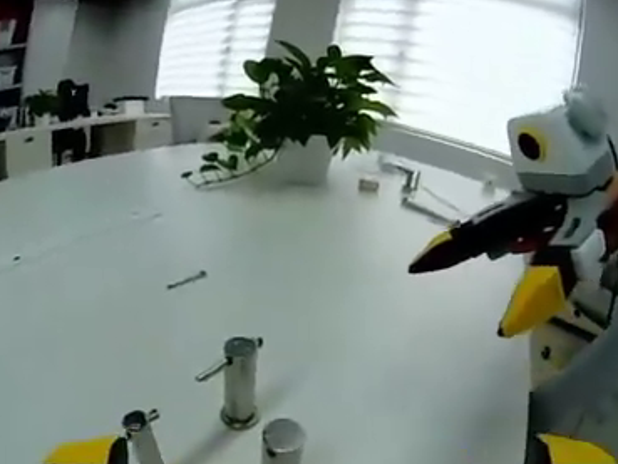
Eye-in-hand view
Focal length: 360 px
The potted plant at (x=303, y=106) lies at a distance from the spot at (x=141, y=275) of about 22.4 in.
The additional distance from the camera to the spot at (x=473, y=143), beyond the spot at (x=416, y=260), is 74.7 in.
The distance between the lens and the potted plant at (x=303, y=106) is 31.3 in.
